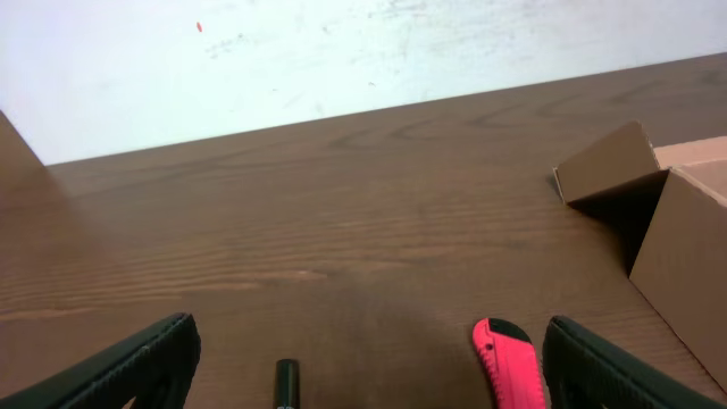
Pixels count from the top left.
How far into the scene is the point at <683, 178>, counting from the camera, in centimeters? 21.1cm or so.
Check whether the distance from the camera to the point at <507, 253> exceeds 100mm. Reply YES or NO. YES.
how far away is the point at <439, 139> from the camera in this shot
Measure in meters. Somewhere near 0.489m.
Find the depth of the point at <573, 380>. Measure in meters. About 0.082m from the camera.
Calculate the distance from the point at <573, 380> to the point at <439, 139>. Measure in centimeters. Around 42.8cm.
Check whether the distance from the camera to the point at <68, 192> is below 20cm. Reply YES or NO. NO.
